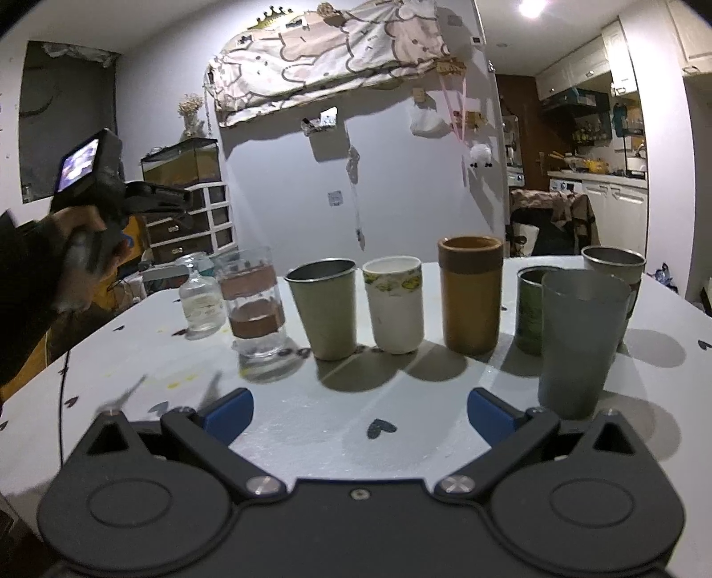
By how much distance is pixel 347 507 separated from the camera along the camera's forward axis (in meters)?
0.05

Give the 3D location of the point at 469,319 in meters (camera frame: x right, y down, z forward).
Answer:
(0.109, 0.012, 0.329)

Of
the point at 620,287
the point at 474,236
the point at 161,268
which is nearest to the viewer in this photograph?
the point at 620,287

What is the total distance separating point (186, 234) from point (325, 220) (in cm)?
55.1

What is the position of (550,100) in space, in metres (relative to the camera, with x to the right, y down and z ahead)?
(1.733, -1.921, 2.256)

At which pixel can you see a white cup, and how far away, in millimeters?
(395, 303), 329 millimeters

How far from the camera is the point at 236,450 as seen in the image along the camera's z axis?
0.811ft

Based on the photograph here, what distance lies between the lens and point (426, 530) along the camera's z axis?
0.04 meters

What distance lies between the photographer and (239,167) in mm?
1206

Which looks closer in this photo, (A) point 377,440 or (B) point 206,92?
(A) point 377,440

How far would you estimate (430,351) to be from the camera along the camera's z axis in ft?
1.19

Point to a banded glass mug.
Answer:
(255, 303)

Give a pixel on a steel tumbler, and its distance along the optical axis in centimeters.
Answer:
[327,308], 34.1 centimeters

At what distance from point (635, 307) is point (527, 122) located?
3180mm

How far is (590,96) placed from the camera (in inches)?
71.58

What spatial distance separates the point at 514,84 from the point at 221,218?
3077 millimetres

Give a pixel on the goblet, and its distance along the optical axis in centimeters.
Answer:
(201, 299), 48.9 centimeters

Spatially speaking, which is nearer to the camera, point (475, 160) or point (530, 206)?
point (475, 160)

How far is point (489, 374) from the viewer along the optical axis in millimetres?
304

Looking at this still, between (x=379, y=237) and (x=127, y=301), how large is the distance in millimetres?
1050

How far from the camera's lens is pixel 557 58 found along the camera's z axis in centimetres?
177.6
